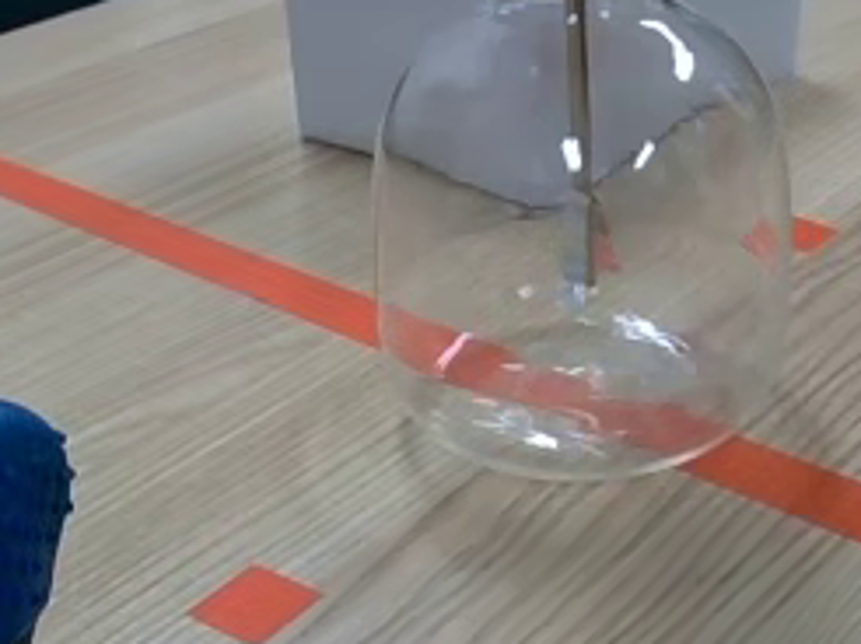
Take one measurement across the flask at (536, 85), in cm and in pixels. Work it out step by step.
True span ~ 7.7 cm
Endpoints: (397, 85), (764, 85)
Span in pixels = 764 - 397 = 367 px
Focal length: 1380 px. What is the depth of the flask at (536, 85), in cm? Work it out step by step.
Distance = focal length * true span / span in pixels = 1380 * 7.7 / 367 = 29.0 cm
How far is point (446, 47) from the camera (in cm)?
28.5
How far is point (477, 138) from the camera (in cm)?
27.6
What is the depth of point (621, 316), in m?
0.286
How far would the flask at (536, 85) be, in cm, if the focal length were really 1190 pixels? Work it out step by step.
Distance = focal length * true span / span in pixels = 1190 * 7.7 / 367 = 25.0 cm
